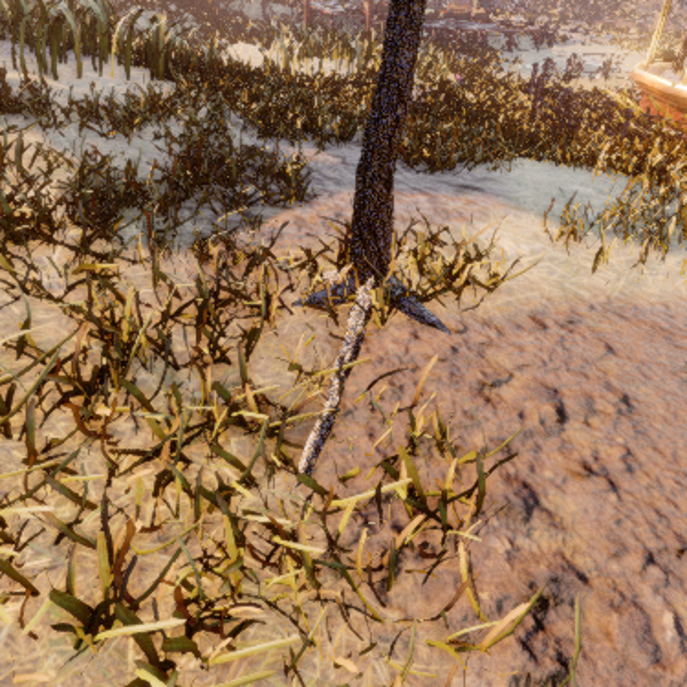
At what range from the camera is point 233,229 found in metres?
4.53

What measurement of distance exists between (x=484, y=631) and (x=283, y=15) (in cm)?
3501

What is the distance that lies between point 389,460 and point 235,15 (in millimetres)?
33359

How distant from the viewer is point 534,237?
207 inches

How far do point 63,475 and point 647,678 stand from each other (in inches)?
91.7

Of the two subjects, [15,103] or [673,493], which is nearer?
[673,493]

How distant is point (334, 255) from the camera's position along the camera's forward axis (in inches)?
183

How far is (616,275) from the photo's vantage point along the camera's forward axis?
15.4 feet

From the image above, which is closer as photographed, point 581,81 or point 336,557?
point 336,557

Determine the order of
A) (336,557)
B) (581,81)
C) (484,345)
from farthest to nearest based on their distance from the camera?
(581,81)
(484,345)
(336,557)

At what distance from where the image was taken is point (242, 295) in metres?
3.72

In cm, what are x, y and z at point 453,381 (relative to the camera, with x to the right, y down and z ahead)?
(65, 22, 339)

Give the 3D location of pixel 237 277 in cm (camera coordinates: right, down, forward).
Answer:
(-73, -47, 416)

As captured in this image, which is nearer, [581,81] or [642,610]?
[642,610]

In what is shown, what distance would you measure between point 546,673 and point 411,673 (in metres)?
0.54

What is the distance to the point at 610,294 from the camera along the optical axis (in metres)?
4.42

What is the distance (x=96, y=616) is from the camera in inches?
72.2

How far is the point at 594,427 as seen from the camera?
3.13 metres

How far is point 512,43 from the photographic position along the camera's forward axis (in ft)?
88.4

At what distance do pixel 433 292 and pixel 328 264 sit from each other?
2.87 ft

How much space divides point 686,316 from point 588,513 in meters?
2.34

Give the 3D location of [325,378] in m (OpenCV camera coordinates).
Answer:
(-0.09, 0.19, 3.30)

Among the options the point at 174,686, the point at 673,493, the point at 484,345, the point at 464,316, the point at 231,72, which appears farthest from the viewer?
the point at 231,72
